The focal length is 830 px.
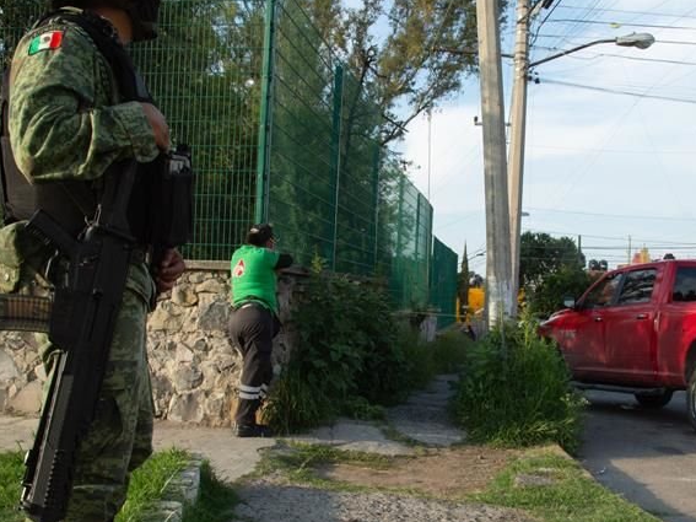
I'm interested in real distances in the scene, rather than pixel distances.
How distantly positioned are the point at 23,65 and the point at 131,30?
454mm

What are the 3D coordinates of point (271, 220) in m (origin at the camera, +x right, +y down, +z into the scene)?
(-0.61, -0.32, 6.81)

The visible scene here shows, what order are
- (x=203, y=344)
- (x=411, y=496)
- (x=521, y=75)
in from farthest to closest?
(x=521, y=75)
(x=203, y=344)
(x=411, y=496)

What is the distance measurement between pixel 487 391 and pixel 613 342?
3.05m

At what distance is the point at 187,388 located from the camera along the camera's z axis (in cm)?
648

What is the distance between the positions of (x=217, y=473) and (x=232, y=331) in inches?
54.0

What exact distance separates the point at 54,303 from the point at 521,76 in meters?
12.9

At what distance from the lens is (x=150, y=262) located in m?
2.60

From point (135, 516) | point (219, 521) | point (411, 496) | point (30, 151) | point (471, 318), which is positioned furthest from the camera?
point (471, 318)

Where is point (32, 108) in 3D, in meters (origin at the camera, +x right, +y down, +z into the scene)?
(-0.82, -0.40, 2.27)

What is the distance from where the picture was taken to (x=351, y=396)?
7.40m

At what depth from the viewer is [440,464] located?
575cm

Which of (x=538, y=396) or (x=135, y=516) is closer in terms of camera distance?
(x=135, y=516)

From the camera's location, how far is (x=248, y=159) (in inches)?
268

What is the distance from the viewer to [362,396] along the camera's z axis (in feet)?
25.7

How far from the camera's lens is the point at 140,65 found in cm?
714

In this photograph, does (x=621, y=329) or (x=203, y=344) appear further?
(x=621, y=329)

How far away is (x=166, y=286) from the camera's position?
2.81 metres

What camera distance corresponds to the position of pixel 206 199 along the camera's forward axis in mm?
6986

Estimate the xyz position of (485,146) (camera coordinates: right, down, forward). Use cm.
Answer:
(133, -110, 800)

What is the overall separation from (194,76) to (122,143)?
4969 mm

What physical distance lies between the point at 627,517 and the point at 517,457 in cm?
195

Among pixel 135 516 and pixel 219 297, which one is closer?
pixel 135 516
